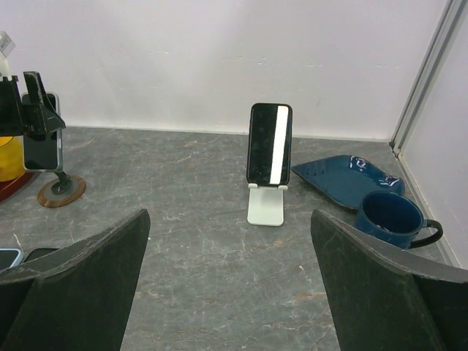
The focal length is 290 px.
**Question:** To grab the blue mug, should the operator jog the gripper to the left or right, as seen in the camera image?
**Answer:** right

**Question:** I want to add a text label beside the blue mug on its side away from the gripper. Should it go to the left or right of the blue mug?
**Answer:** right

